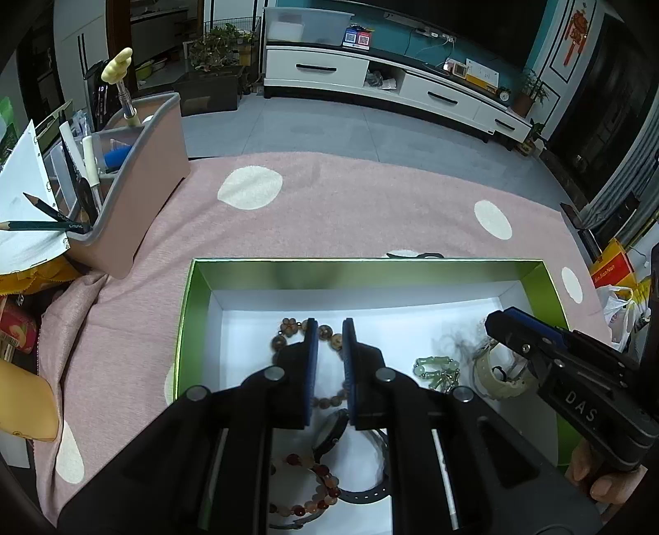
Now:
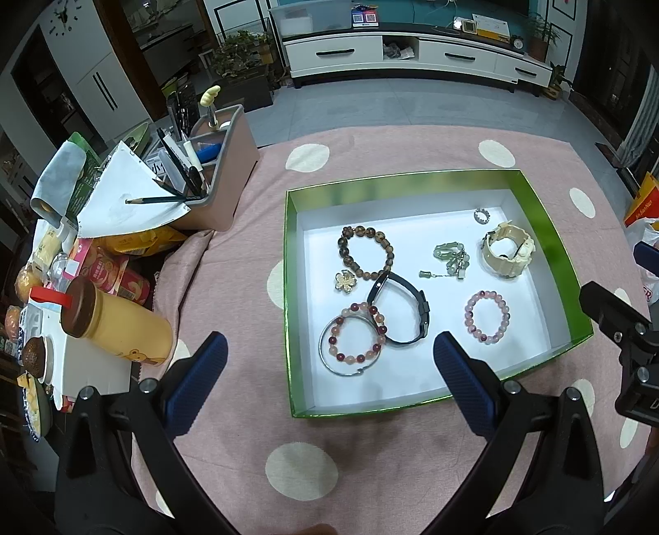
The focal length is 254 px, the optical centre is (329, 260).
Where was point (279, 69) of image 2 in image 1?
[254, 74]
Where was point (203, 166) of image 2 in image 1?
[101, 178]
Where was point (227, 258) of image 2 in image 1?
[116, 326]
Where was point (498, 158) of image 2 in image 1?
[495, 226]
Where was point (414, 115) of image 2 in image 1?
[382, 149]
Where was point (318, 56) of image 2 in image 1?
[297, 68]
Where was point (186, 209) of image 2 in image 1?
[65, 245]
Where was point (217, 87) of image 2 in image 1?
[130, 52]
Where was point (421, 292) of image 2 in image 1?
hidden
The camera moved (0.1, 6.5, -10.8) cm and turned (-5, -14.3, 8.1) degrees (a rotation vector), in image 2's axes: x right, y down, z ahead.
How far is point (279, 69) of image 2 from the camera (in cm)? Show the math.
Match in image 1: (254, 74)
Lens distortion: too large to triangulate
Estimated depth ≈ 136.1 cm
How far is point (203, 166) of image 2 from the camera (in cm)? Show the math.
Match in image 1: (101, 178)
Lens distortion: too large to triangulate
Estimated depth ≈ 28.8 cm
